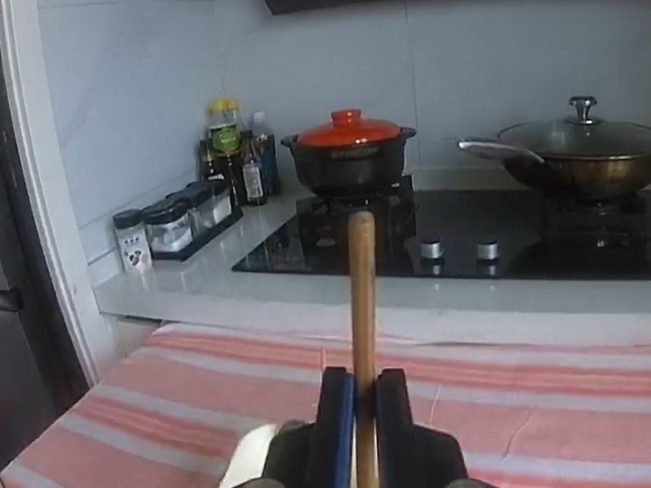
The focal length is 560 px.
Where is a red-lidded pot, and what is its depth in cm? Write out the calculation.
Position in the image: (352, 154)
Opposite edges: (331, 196), (356, 109)
Size in the image = √((356 - 331)² + (196 - 109)²) = 91 px
Actual size ≈ 16.8 cm
Distance = focal length · actual size / size in the image = 560 · 16.8 / 91 = 103.4 cm
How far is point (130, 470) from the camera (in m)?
0.550
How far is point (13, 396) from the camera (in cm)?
107.9
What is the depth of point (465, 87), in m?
1.186
